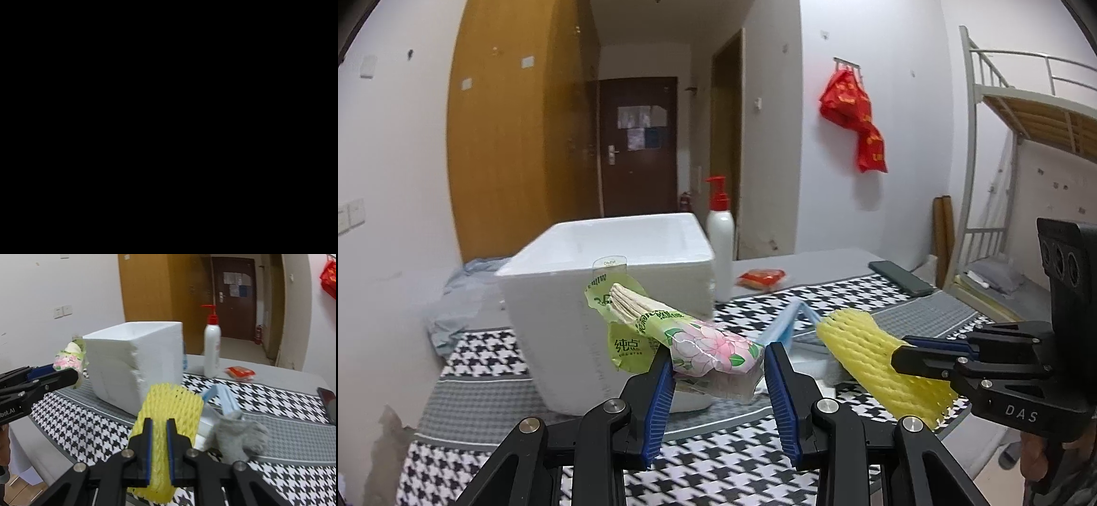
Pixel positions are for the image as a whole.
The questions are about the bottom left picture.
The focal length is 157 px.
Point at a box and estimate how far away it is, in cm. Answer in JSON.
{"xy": [138, 361], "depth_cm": 24.9}
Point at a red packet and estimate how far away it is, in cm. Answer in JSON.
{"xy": [240, 372], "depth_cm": 39.3}
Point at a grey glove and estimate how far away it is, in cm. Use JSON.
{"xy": [237, 436], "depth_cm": 19.4}
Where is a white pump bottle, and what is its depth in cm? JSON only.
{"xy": [210, 351], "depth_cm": 38.5}
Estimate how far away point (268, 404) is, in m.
0.294
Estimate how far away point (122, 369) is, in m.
0.268
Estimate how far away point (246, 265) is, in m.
2.383
